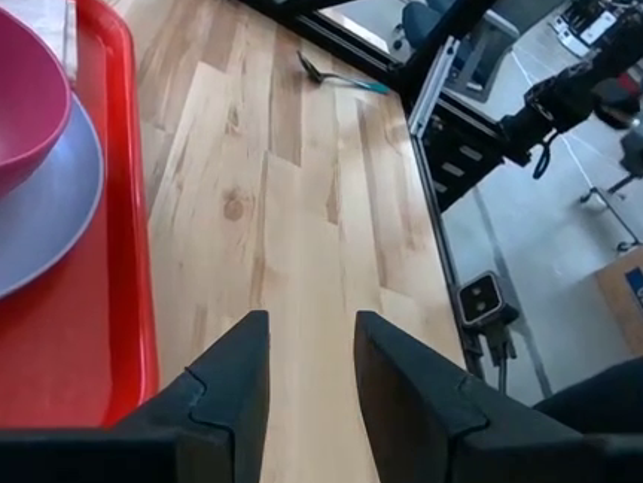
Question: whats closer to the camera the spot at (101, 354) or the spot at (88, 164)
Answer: the spot at (101, 354)

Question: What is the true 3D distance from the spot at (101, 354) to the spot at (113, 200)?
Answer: 4.7 in

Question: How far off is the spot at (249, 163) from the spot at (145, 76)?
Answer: 5.2 in

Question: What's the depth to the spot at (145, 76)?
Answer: 18.1 in

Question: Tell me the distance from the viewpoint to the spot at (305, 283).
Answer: 16.2 in

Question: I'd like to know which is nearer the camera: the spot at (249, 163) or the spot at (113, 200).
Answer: the spot at (113, 200)

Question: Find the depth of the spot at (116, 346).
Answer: 10.8 in

